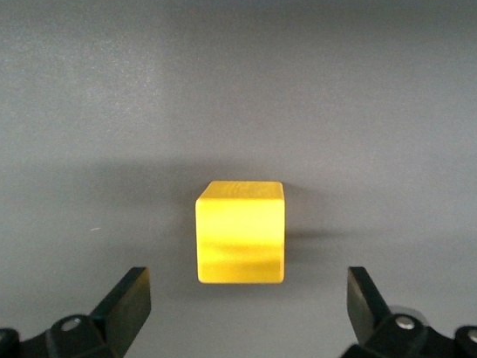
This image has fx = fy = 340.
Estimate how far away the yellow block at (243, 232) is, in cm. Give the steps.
True span: about 4.8 cm
Opposite edges: (195, 232), (285, 232)
Span in the image = 285 - 195 = 90 px
Depth = focal length * true span / span in the image = 340 * 4.8 / 90 = 18.1 cm
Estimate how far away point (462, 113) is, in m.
0.225
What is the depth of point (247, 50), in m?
0.221
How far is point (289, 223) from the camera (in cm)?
23.7
